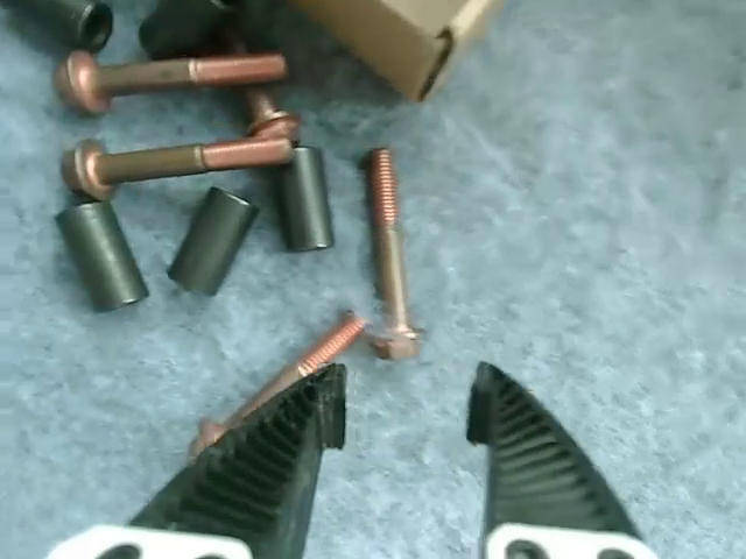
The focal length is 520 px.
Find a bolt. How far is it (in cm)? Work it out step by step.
Position in the image: (86, 86)
Opposite edges: (55, 80), (244, 84)
Size in the image = sqrt((244 - 55)^2 + (84 - 80)^2) = 189 px
True size ≈ 5.9 cm
Distance from the camera = focal length * true size / size in the image = 520 * 5.9 / 189 = 16.2 cm
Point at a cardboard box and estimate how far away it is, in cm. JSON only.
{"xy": [410, 41], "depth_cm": 15.2}
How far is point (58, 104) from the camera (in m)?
0.18
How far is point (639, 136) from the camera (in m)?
0.20
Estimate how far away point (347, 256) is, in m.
0.19
